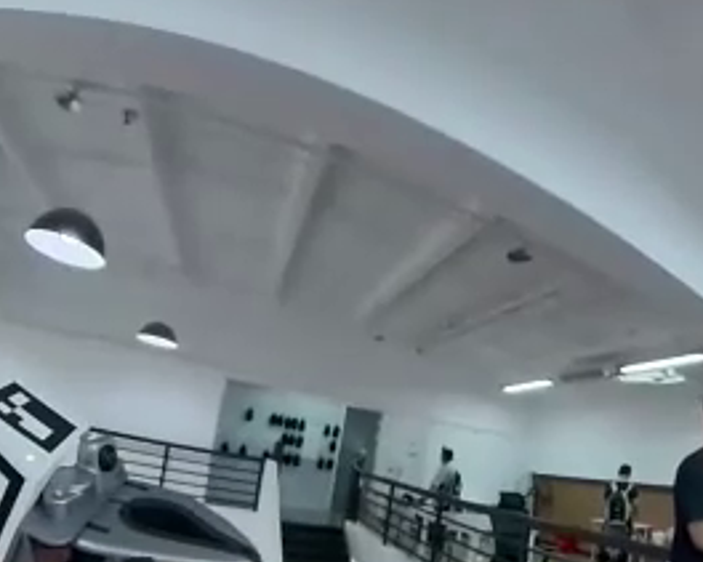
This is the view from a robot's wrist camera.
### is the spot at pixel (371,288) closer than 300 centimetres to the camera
Nope.

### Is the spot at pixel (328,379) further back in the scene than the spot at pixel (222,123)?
Yep.

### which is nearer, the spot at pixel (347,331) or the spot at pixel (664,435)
The spot at pixel (664,435).

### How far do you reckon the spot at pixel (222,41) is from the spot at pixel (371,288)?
469 centimetres.

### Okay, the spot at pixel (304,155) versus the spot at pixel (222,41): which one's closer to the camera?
The spot at pixel (222,41).

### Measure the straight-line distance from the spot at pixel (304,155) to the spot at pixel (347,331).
383 centimetres.

